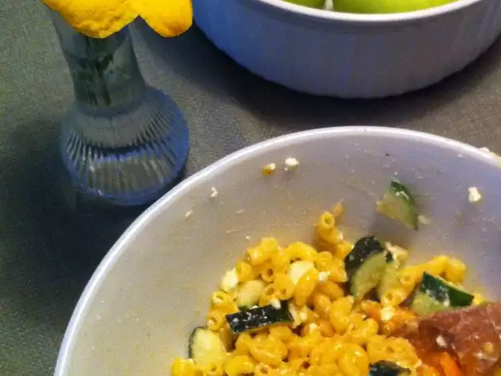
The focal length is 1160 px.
Quick question, how long is the cucumber slice with green skin seen at [260, 318]?
[A] 3.0 inches
[B] 1.9 inches
[C] 4.8 inches
[D] 1.2 inches
Answer: D
Can you estimate how wide the cucumber slice with green skin seen at [260, 318] actually is?
[A] 0.8 inches
[B] 0.4 inches
Answer: B
